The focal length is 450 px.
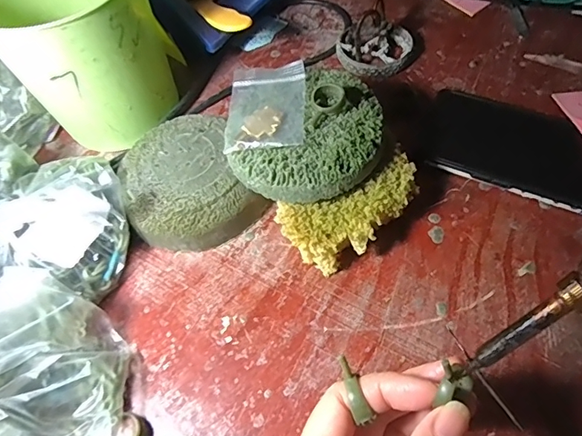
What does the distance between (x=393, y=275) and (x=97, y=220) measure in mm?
195

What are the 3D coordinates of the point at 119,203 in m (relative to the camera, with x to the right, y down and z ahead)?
(-0.115, -0.010, 0.313)

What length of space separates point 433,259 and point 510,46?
0.782ft

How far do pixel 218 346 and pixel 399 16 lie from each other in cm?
35.4

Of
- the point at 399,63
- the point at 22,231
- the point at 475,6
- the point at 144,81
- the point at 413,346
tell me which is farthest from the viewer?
the point at 475,6

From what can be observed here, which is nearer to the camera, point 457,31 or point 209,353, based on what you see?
point 209,353

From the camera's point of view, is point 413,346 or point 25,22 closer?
point 413,346

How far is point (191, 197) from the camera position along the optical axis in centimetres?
30.2

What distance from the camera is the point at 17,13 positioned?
1.144ft

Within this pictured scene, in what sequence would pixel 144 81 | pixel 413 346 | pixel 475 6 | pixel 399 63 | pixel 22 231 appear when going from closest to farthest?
pixel 413 346 → pixel 22 231 → pixel 144 81 → pixel 399 63 → pixel 475 6

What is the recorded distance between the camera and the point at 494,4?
43.0 centimetres

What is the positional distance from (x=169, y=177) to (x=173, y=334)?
0.343 ft

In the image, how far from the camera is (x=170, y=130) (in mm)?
338

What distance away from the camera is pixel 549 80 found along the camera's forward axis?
0.367m

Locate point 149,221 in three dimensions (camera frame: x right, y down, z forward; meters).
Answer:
(-0.093, 0.002, 0.305)

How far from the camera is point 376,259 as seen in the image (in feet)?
0.982

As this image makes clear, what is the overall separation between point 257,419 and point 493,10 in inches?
16.60

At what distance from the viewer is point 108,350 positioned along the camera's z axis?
283 mm

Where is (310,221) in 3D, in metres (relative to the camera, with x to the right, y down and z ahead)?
(0.013, 0.002, 0.285)

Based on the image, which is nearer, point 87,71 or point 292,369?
point 292,369

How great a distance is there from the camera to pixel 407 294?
0.282 meters

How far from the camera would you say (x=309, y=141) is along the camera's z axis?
28.0 centimetres

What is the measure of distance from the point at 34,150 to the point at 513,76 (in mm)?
410
